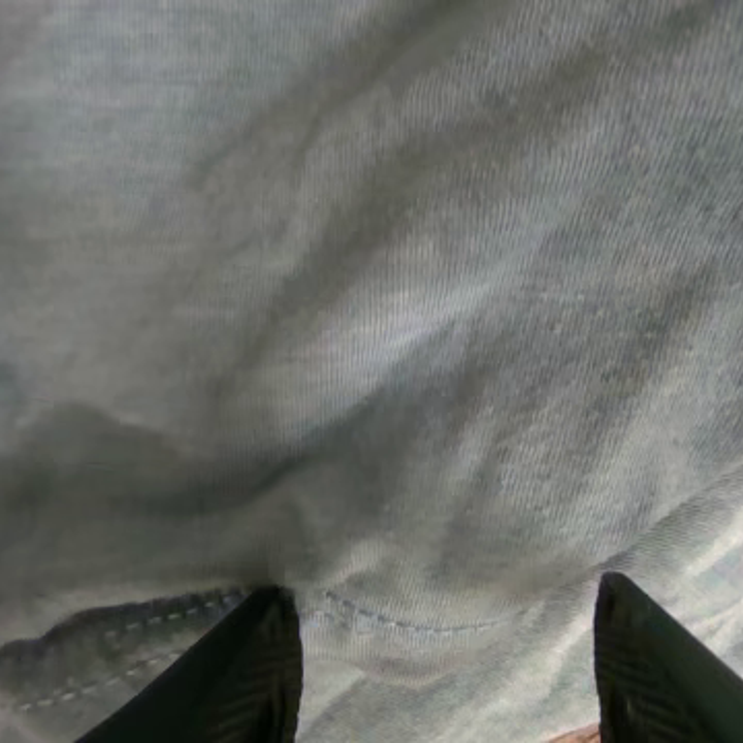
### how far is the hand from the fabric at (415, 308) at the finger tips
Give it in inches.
about 1.8 inches

